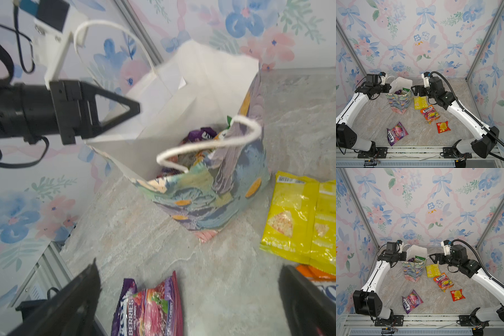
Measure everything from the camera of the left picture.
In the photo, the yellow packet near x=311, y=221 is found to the right of the gripper.
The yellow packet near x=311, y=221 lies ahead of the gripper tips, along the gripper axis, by 17 centimeters.
